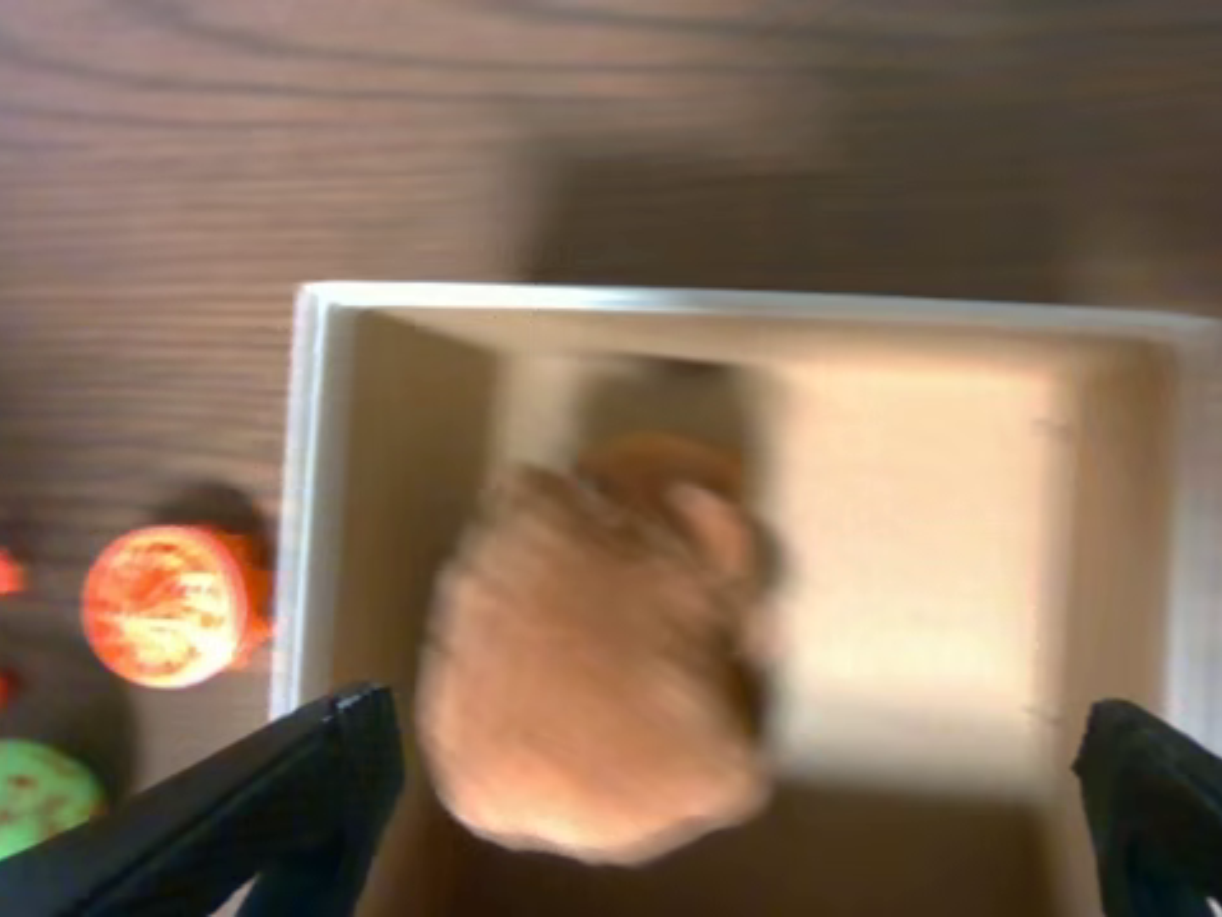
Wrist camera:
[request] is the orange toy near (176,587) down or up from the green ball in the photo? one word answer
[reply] up
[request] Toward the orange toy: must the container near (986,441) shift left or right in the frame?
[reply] left
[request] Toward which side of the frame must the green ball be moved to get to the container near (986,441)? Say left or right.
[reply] right
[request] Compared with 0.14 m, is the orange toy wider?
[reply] nope
